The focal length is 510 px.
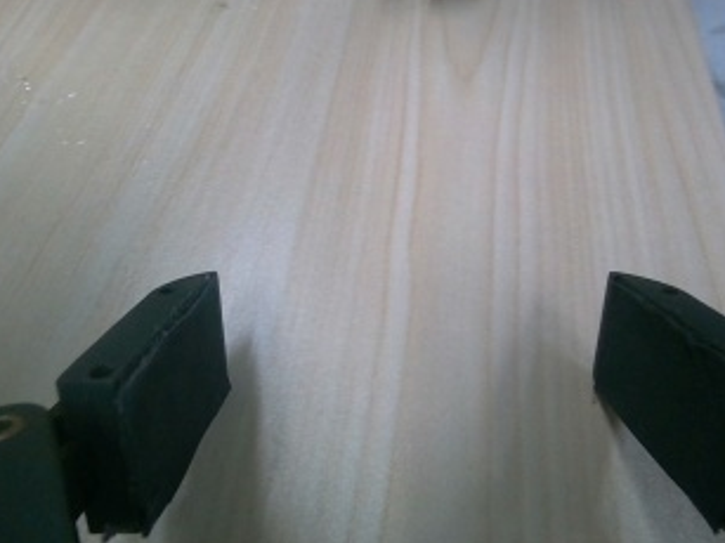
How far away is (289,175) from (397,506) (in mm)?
82

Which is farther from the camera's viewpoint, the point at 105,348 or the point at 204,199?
the point at 204,199

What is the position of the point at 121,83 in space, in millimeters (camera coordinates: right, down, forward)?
(-70, -55, 149)

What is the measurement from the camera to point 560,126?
0.147m

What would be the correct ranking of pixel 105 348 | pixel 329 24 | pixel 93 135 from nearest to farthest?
pixel 105 348 < pixel 93 135 < pixel 329 24

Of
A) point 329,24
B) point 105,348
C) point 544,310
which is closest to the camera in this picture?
point 105,348

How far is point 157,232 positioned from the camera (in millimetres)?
122

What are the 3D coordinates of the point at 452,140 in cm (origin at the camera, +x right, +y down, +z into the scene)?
(2.5, -3.6, 14.2)

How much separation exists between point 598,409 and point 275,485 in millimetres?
65

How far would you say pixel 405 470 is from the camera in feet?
0.312

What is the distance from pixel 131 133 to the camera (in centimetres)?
13.9

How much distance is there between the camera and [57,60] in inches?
6.04

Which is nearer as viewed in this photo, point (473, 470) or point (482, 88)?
point (473, 470)

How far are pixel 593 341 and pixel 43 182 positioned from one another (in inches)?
5.39

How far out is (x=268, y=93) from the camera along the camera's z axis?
0.149 metres

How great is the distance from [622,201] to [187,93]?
4.86 inches

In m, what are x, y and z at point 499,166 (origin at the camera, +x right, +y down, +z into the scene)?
(0.037, -0.028, 0.137)

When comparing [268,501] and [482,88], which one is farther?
[482,88]

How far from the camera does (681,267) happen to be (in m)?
0.122

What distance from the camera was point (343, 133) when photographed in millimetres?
142

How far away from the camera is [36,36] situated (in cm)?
15.9

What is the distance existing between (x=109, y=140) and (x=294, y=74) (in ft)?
0.183

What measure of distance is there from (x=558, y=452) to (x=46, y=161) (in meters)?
0.139
